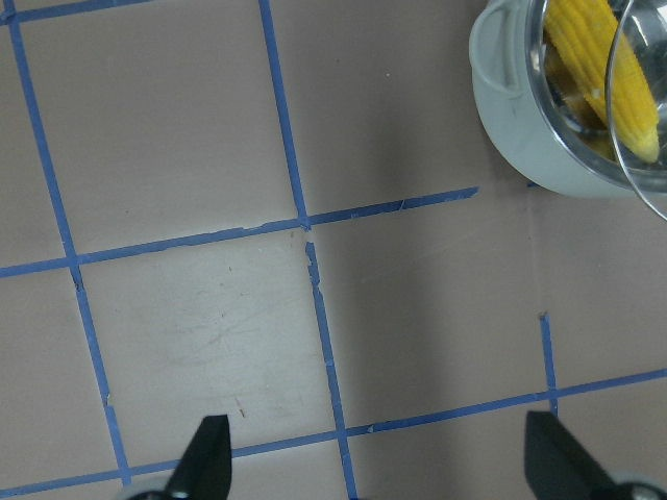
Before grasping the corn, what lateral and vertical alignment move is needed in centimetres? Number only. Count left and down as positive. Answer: [-18.5, -21.5]
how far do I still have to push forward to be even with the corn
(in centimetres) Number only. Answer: 26.3
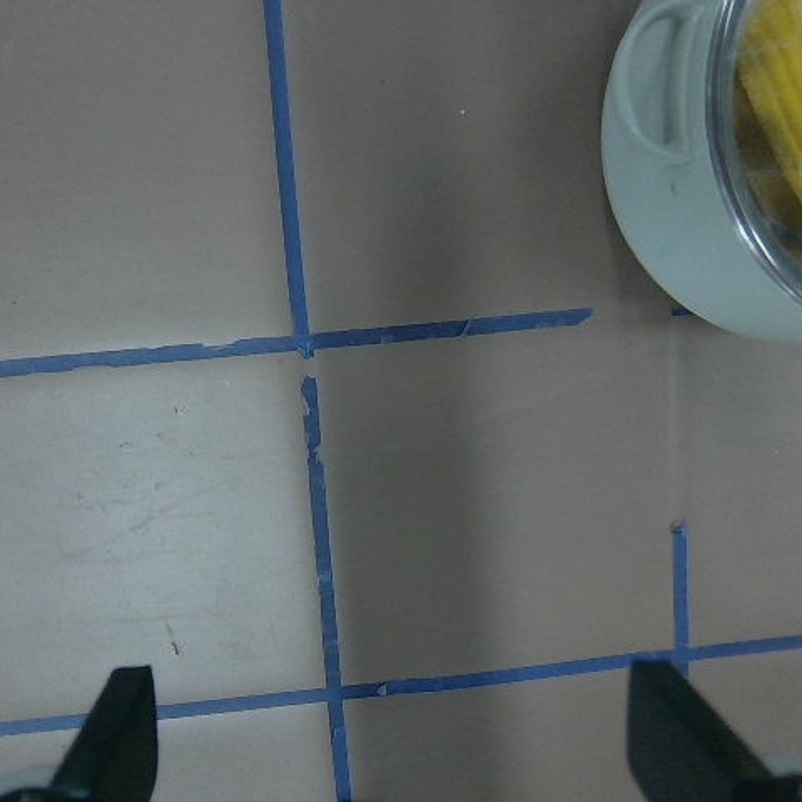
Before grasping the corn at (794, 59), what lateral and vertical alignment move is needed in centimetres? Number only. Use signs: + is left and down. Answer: [-21.9, -20.3]
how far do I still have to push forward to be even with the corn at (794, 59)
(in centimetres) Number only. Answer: 25.0
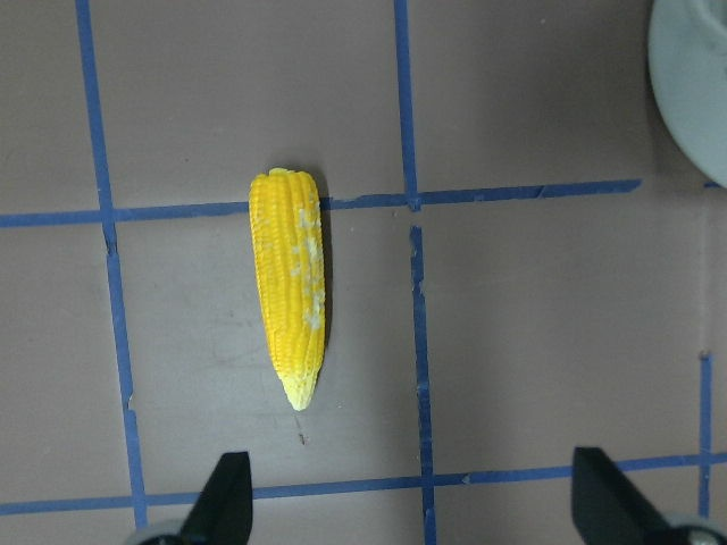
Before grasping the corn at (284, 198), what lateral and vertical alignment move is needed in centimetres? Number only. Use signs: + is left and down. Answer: [7.2, -8.7]
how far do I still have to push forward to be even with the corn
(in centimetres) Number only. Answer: 22.0
